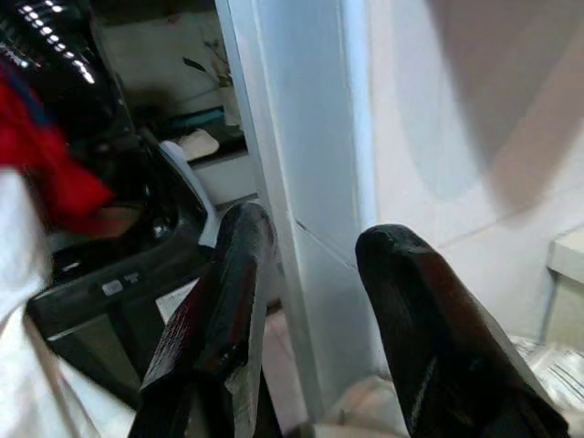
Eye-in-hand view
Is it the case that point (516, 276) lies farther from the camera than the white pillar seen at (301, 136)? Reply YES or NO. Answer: YES.
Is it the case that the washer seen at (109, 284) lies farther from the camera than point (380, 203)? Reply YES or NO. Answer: YES.
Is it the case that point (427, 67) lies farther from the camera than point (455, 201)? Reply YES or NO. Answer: NO.
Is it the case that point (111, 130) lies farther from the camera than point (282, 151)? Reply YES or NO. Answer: YES.
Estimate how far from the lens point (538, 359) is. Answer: 257 millimetres.
